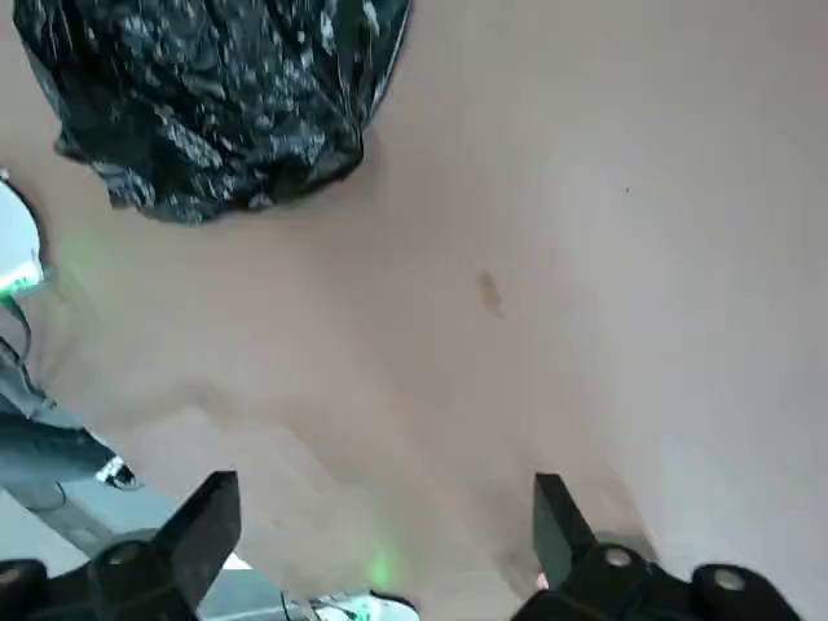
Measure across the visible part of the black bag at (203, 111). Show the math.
Actual span ≈ 29.2 cm
Edges: (56, 111), (374, 111)
Span in pixels = 374 - 56 = 318 px
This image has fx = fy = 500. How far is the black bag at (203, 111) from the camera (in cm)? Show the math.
Depth = focal length * actual span / span in pixels = 500 * 29.2 / 318 = 45.9 cm
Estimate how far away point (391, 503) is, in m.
0.880
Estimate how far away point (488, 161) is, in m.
0.529
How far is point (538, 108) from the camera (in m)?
0.496
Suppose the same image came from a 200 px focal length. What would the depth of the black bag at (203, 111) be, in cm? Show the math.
Depth = focal length * actual span / span in pixels = 200 * 29.2 / 318 = 18.4 cm
